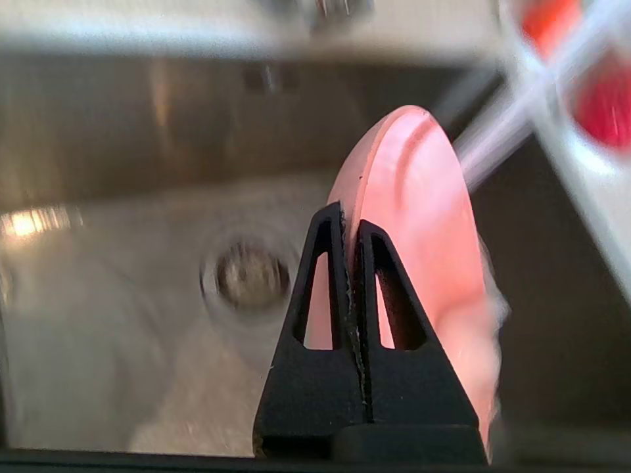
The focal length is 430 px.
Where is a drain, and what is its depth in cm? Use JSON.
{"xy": [252, 273], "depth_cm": 47.0}
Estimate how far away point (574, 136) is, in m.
0.42
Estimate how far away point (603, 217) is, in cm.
38.8
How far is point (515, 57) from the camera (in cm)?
46.0
